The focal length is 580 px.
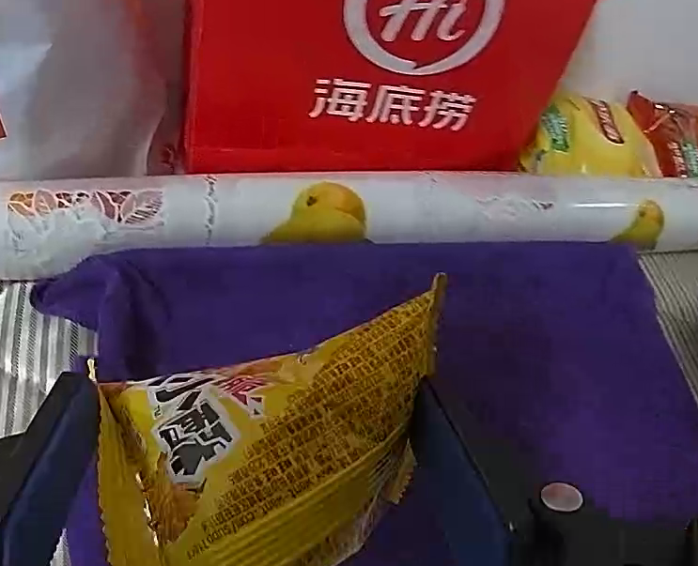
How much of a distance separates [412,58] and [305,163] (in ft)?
0.29

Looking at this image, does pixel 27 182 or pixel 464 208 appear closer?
pixel 27 182

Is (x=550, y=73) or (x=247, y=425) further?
(x=550, y=73)

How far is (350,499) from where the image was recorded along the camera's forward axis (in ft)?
0.34

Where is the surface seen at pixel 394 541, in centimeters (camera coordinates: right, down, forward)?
(2.4, 12.1, 25.2)

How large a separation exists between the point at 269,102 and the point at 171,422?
0.739 feet

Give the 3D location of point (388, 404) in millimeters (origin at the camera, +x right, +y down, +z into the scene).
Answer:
(8, 22, 106)

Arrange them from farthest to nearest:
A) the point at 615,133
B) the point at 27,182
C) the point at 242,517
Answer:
the point at 615,133 → the point at 27,182 → the point at 242,517

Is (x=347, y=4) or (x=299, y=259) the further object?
(x=299, y=259)

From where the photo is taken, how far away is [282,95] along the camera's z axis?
29.2 centimetres

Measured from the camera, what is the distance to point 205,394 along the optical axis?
111mm

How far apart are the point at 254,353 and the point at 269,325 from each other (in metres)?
0.02

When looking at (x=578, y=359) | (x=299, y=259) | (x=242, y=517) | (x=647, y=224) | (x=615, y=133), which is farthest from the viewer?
(x=615, y=133)

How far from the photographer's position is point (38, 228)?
0.25 metres

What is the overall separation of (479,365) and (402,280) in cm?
6.7

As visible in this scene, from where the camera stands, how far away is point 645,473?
0.31m

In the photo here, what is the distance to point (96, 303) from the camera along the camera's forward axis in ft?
0.86

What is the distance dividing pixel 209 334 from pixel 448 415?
0.21 metres

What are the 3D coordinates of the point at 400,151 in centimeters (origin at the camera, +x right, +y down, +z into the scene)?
(3.2, -7.9, 34.3)

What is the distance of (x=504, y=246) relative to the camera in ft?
1.14

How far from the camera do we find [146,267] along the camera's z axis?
272mm

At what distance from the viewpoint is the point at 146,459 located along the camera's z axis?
0.10m

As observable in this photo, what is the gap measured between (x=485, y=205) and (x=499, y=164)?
64mm
